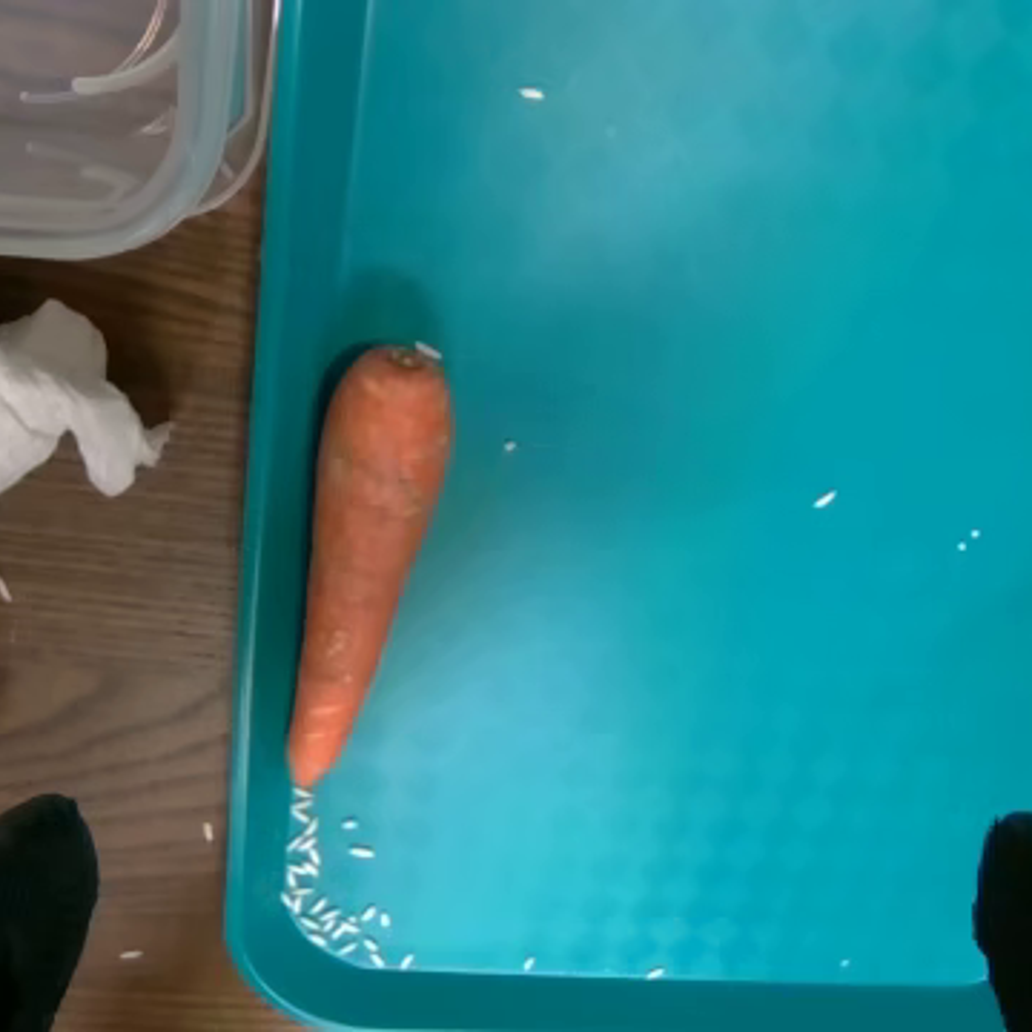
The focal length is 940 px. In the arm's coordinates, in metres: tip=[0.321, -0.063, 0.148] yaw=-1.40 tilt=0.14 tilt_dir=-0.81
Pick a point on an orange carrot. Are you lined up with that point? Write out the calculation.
Orange carrot: pixel (385, 440)
Where the gripper would land: (464, 428)
Offset right in the image ≈ -0.019 m
Offset up in the image ≈ 0.005 m
Image right, in the arm's axes = (cos(yaw), sin(yaw)) = (cos(-1.40), sin(-1.40)) = (0.170, -0.985)
Image up, in the arm's axes = (-sin(yaw), cos(yaw)) = (0.985, 0.170)
Move = offset right × image right + offset up × image up = -0.019 × (0.170, -0.985) + 0.005 × (0.985, 0.170) = (0.002, 0.020) m
Target = tip + move = (0.321, -0.063) + (0.002, 0.020) = (0.323, -0.043) m
Distance to move = √(0.002² + 0.020²) = 0.02010 m
Lined up (within 0.02 m)? 0.02010 ≥ 0.02, so no
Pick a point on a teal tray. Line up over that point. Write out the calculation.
Teal tray: pixel (864, 270)
Where the gripper would land: (464, 428)
Offset right in the image ≈ 0.099 m
Offset up in the image ≈ 0.039 m
Image right, in the arm's axes = (cos(yaw), sin(yaw)) = (cos(-1.40), sin(-1.40)) = (0.170, -0.985)
Image up, in the arm's axes = (-sin(yaw), cos(yaw)) = (0.985, 0.170)
Move = offset right × image right + offset up × image up = 0.099 × (0.170, -0.985) + 0.039 × (0.985, 0.170) = (0.055, -0.091) m
Target = tip + move = (0.321, -0.063) + (0.055, -0.091) = (0.376, -0.154) m
Distance to move = √(0.055² + (-0.091)²) = 0.106 m
Lined up to begin with (within 0.02 m)? 0.106 ≥ 0.02, so no
